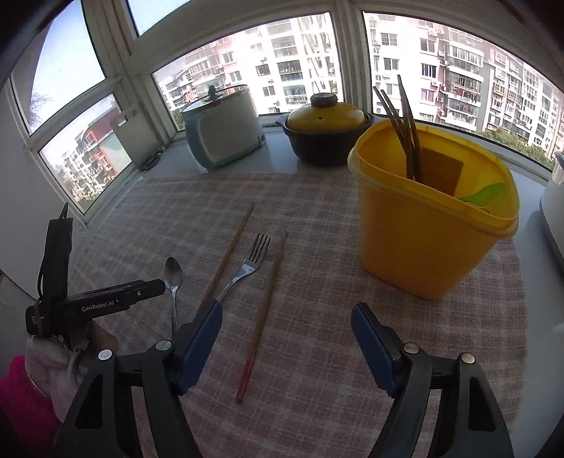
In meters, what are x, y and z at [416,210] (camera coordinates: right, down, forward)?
(0.085, -0.022, 0.119)

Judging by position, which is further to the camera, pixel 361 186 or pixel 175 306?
pixel 175 306

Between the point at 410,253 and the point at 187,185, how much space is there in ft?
1.49

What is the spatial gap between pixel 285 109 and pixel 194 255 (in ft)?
1.55

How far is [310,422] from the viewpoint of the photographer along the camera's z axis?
0.15 m

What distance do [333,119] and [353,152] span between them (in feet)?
0.69

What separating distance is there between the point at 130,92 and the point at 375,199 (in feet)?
2.85

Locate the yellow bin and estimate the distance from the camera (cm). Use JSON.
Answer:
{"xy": [434, 240], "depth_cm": 12.7}

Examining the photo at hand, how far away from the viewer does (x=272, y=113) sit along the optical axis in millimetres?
547

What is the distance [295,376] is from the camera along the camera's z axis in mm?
184

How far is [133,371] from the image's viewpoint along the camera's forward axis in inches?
2.20

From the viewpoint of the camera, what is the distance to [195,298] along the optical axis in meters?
0.26

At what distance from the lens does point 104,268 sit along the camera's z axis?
34.5 cm

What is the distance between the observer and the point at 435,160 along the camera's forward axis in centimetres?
17.1

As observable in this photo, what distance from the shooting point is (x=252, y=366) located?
19.7 centimetres

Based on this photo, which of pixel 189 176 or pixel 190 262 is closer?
pixel 190 262

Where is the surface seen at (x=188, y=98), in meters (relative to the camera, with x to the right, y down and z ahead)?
(-0.329, -0.504, 0.565)

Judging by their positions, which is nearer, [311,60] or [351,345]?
[351,345]
